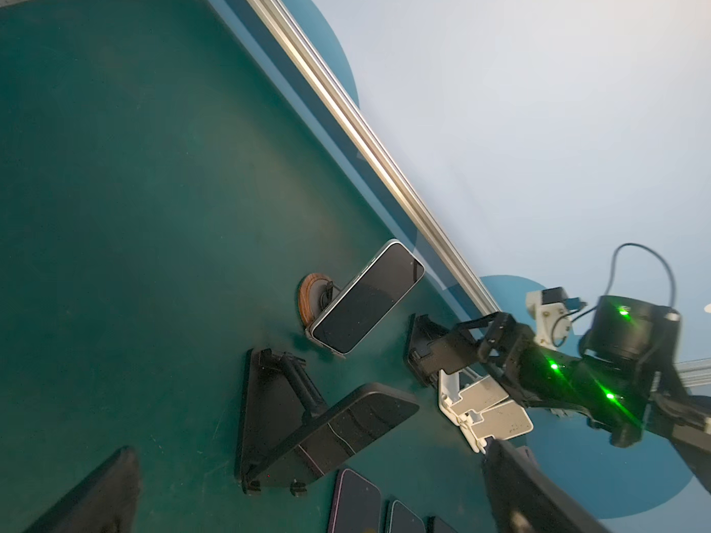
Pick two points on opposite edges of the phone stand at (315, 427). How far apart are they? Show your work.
Physical size ≈ 12.7 cm
Edge pixels: (241, 419), (383, 435)
Size in pixels = √((383 - 241)² + (435 - 419)²) = 143 px
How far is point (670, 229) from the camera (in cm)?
55.5
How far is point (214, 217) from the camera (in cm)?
37.3
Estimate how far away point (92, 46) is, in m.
0.34
